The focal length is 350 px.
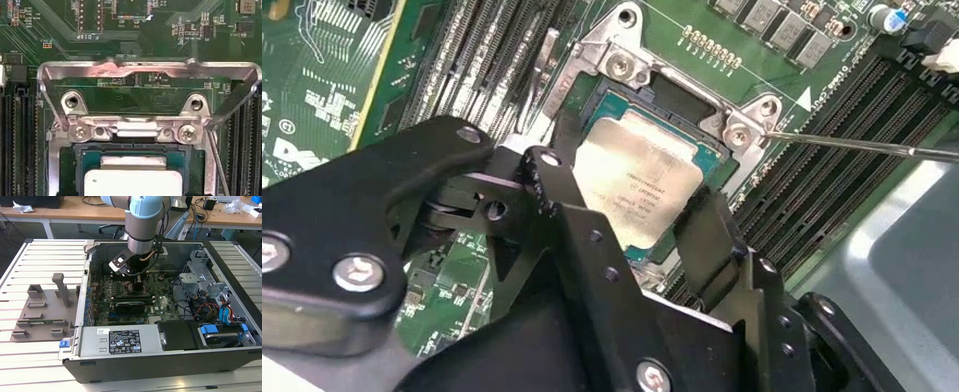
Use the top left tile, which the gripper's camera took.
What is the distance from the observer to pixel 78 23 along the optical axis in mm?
153

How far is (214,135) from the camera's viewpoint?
16.2 centimetres

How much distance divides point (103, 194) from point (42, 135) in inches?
1.49

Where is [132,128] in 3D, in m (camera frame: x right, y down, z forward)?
(0.000, 0.013, 0.155)

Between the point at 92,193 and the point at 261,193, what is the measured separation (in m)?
0.08

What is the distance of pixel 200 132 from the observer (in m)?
0.16

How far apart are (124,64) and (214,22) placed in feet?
0.15

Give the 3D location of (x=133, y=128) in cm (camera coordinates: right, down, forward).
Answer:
(0.1, 1.3, 15.5)

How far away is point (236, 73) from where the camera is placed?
15.5 centimetres

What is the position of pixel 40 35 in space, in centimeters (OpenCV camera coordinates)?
(-4.1, -2.8, 15.3)

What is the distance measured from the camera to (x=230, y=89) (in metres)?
0.16

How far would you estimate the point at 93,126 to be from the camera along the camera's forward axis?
155 millimetres

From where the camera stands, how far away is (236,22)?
0.16m

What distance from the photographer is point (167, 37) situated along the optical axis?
157 mm

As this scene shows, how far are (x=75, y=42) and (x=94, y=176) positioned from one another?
6.0 cm

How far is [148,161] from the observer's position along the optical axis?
6.13 inches
